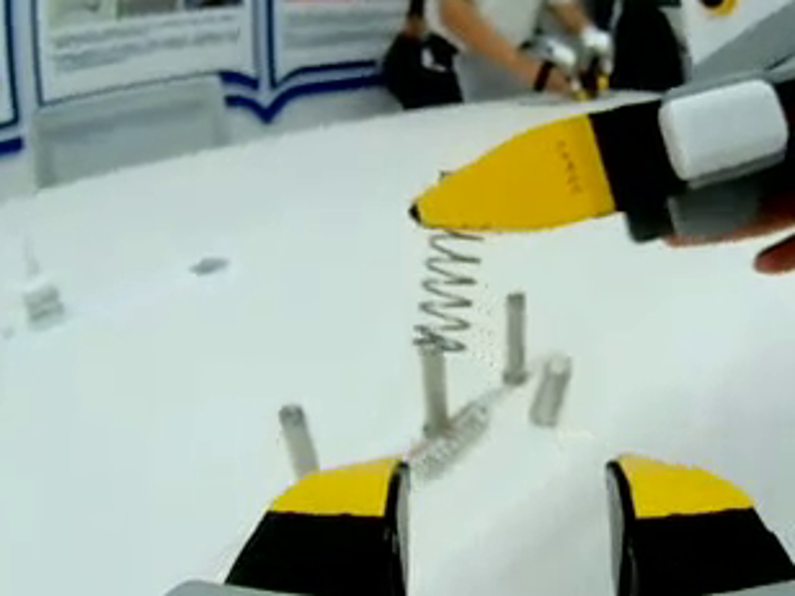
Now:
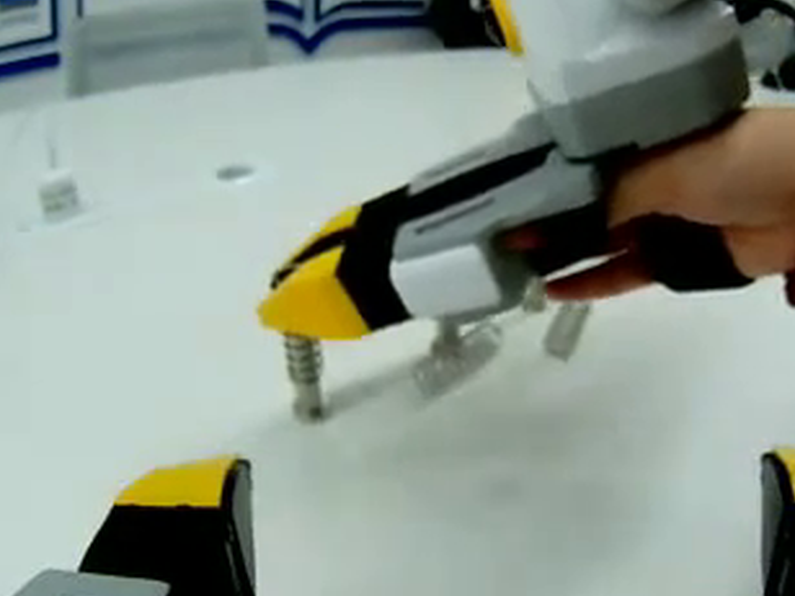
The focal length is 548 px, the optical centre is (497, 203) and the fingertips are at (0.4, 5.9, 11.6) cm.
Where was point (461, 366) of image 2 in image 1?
[453, 446]
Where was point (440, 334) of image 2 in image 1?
[430, 418]
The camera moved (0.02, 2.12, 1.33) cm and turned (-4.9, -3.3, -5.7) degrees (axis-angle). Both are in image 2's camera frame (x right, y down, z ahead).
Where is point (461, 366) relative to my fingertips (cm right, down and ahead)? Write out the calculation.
In image 1: (453, 446)
Lens distortion: too large to triangulate
Estimated depth ~ 26.0 cm
Right of the camera ~ -1.8 cm
Down from the camera ~ 8.0 cm
Offset = (right, down, depth) - fingertips = (-1.8, 8.0, 26.0) - (0.4, 5.9, 11.6) = (-2.2, 2.1, 14.4) cm
Between the fingers? no
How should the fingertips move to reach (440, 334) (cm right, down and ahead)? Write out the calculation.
In image 1: (430, 418)
Lens distortion: too large to triangulate
Estimated depth ~ 26.7 cm
Right of the camera ~ -2.9 cm
Down from the camera ~ 6.5 cm
Offset = (right, down, depth) - fingertips = (-2.9, 6.5, 26.7) - (0.4, 5.9, 11.6) = (-3.3, 0.6, 15.1) cm
Between the fingers? no
